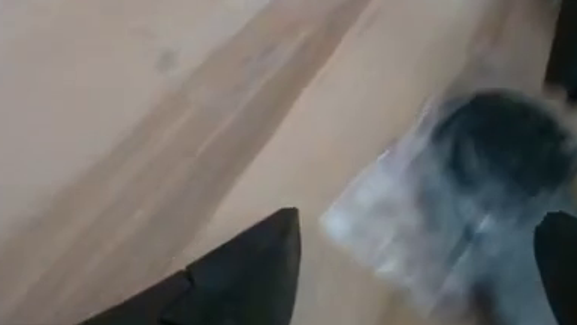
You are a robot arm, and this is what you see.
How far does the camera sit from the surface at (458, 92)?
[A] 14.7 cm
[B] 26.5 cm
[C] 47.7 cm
A
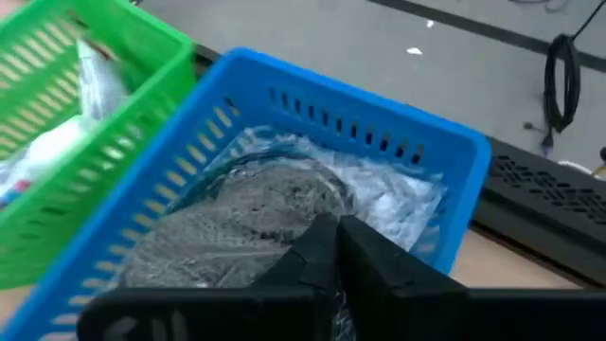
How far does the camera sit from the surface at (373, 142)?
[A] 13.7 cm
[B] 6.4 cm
A
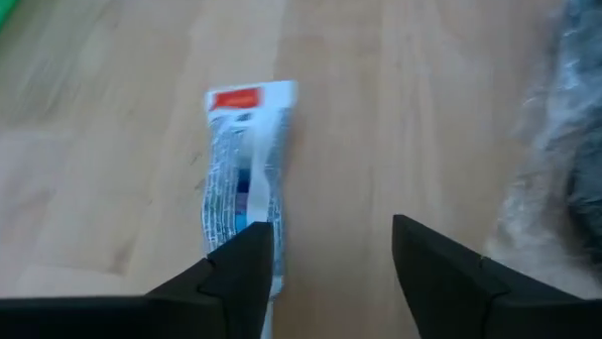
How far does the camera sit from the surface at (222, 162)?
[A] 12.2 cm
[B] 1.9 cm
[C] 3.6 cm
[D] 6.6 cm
A
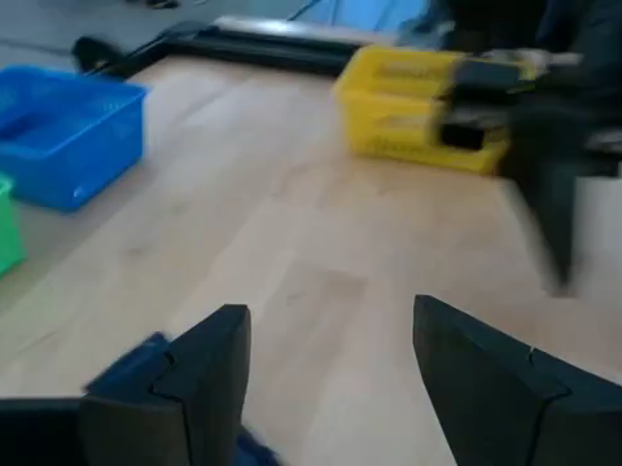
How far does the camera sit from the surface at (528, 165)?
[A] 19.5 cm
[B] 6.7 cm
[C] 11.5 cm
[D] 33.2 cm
A
